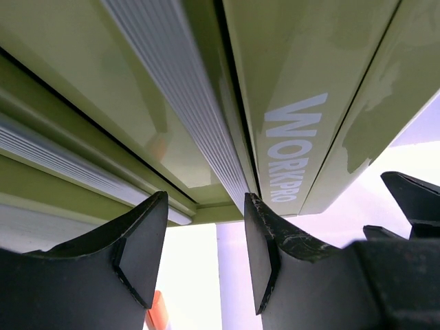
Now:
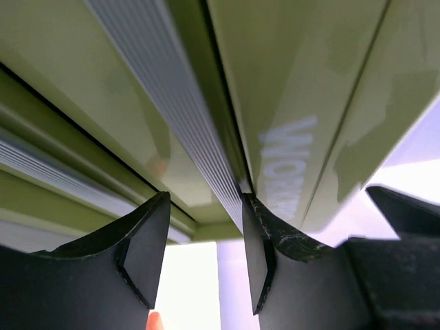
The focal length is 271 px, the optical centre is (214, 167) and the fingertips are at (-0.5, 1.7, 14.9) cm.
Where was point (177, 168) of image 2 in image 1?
[176, 150]
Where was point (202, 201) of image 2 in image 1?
[203, 183]
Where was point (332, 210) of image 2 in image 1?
[335, 190]
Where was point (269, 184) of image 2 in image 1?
[273, 165]
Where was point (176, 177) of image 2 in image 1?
[176, 159]
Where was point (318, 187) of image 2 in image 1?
[323, 168]
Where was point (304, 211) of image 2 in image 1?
[307, 192]
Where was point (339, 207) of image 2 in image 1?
[343, 187]
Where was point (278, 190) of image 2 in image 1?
[282, 171]
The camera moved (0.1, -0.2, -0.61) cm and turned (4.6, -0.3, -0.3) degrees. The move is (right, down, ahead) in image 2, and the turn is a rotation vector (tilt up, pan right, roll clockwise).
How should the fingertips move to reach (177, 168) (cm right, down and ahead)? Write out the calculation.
In image 1: (176, 150)
Lens distortion: small
Corrected for the turn = (176, 150) rotated by (-4.6, 0.3, 0.3) degrees = (178, 172)
Shift in y = 172 − 168 = 4 px, too small to triangulate
Estimated depth ≈ 14.3 cm
Right of the camera = (x − centre x) × depth / focal length = (177 − 214) × 14.3 / 271 = -2.0 cm
Down from the camera = (y − centre y) × depth / focal length = (168 − 167) × 14.3 / 271 = 0.1 cm
Offset = (right, down, depth) − fingertips = (-2.0, 0.1, 14.3) − (-0.5, 1.7, 14.9) = (-1.5, -1.6, -0.6) cm
Would the fingertips close on that exact spot? maybe
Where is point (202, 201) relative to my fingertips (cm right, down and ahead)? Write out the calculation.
In image 1: (203, 183)
Lens distortion: small
Corrected for the turn = (203, 183) rotated by (-4.6, 0.3, 0.3) degrees = (204, 205)
Shift in y = 205 − 201 = 4 px, too small to triangulate
Estimated depth ≈ 19.6 cm
Right of the camera = (x − centre x) × depth / focal length = (202 − 214) × 19.6 / 271 = -0.9 cm
Down from the camera = (y − centre y) × depth / focal length = (201 − 167) × 19.6 / 271 = 2.5 cm
Offset = (right, down, depth) − fingertips = (-0.9, 2.5, 19.6) − (-0.5, 1.7, 14.9) = (-0.4, 0.8, 4.7) cm
Would the fingertips close on that exact spot? no
